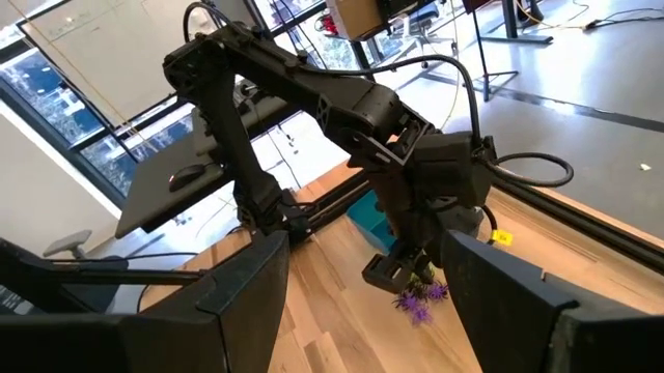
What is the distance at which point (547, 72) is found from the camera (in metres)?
2.435

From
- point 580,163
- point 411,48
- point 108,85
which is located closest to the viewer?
point 580,163

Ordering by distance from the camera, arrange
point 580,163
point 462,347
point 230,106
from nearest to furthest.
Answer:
point 462,347 < point 230,106 < point 580,163

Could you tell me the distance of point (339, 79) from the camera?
1.202 feet

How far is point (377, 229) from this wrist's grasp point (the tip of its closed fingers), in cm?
50.8

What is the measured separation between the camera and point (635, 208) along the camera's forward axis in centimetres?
137.9

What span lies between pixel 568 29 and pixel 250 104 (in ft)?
9.811

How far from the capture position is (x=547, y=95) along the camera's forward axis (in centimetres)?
222.0

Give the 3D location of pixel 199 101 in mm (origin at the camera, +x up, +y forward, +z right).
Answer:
(114, 447, -185)

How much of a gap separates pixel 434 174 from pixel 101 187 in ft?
11.956

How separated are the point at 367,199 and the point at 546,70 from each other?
2.507 m

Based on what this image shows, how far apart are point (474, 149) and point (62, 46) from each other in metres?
3.163

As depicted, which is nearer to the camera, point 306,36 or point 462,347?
point 462,347

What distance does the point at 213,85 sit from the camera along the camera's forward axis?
441 mm

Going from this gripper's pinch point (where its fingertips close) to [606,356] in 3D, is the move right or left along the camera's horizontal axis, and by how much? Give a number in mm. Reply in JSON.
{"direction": "right", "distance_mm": 29}

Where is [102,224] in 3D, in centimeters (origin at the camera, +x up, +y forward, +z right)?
(-35.5, 310.3, -220.1)

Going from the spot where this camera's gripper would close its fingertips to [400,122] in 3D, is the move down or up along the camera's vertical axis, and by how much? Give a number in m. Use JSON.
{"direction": "up", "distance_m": 0.087}

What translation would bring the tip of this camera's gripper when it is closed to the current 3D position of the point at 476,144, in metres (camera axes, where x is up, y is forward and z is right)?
(0.059, 0.221, 0.125)

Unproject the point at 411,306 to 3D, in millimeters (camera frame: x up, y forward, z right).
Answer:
(-170, 474, 103)

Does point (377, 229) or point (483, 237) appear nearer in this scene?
point (483, 237)

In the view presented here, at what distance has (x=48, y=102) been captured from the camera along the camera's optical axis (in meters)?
2.822

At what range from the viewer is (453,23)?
10.980 feet

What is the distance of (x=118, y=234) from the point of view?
3.136 ft

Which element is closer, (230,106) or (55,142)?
(230,106)

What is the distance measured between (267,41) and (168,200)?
2.486ft

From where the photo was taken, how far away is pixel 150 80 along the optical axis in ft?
9.024

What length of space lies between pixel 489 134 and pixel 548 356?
2329mm
